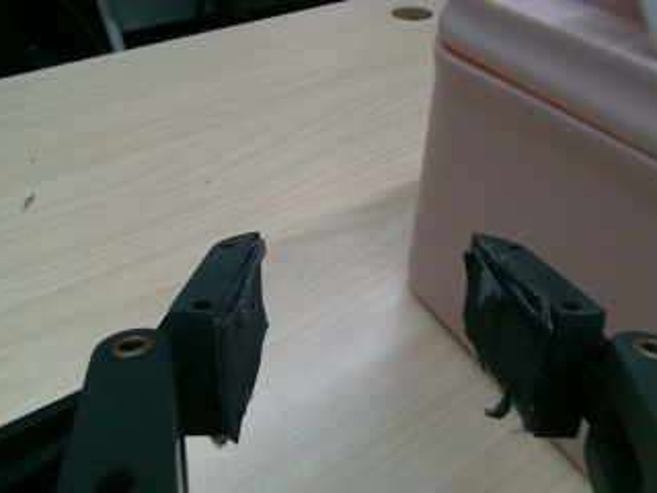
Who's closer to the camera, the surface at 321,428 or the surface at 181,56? surface at 321,428
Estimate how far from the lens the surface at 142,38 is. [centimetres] 172.3
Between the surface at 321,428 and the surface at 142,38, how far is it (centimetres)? 191.4
